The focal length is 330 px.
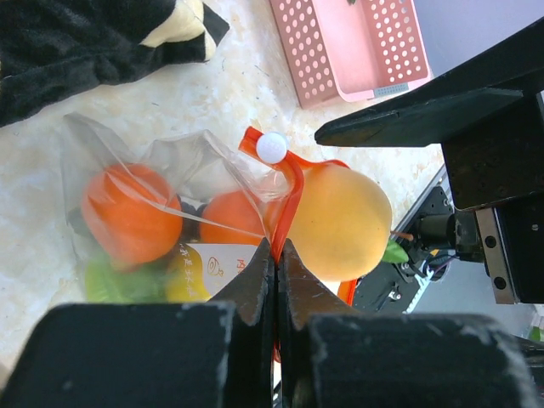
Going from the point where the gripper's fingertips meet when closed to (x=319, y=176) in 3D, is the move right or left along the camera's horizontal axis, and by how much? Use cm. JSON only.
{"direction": "right", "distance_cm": 2.5}

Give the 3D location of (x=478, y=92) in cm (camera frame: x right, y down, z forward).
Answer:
(7.6, -4.2, 12.4)

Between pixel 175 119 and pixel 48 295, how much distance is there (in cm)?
21.5

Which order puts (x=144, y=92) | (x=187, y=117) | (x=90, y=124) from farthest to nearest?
(x=187, y=117)
(x=144, y=92)
(x=90, y=124)

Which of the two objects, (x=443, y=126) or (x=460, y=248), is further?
(x=460, y=248)

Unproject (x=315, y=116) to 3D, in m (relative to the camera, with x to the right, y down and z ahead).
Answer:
(0.058, -0.130, 0.487)

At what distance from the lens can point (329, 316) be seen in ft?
0.110

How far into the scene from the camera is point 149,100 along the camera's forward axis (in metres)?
0.358

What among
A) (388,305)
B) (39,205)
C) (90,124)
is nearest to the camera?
(39,205)

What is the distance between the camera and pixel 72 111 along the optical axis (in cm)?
31.7

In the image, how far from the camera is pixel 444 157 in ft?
0.582

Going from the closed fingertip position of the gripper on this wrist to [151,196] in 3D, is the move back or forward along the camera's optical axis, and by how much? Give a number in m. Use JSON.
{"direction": "forward", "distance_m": 0.121}

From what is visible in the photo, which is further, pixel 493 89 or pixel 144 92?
pixel 144 92

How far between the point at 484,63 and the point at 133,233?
0.251m

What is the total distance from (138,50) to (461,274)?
27.26 inches

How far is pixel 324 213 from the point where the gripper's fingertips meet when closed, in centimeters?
5.4

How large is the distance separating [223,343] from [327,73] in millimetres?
418

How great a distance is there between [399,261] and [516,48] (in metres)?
0.475

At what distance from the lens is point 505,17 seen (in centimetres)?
58.1

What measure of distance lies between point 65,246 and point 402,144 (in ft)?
1.002

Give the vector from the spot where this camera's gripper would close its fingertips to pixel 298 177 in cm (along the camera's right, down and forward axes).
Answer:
(1.0, -3.2, 0.8)

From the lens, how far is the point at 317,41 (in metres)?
0.402

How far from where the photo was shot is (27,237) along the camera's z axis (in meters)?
0.293

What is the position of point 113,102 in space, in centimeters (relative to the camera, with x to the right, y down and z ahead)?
(-16.7, -10.5, 33.8)

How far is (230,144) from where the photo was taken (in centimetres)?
40.8

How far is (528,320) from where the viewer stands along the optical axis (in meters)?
0.838

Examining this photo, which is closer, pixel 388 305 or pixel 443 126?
pixel 443 126
